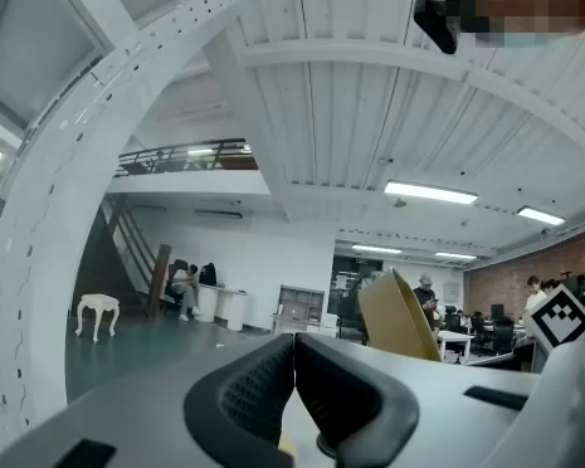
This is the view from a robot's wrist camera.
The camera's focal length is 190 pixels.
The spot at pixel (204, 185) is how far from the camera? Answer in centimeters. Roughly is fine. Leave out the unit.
365
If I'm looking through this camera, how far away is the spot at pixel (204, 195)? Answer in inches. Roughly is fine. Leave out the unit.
148
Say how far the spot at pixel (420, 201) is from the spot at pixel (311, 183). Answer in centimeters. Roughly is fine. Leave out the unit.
208
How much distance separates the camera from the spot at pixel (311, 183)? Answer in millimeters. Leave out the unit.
3308
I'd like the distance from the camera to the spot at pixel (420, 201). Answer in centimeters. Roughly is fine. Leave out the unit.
314
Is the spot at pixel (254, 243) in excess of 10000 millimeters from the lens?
Nope
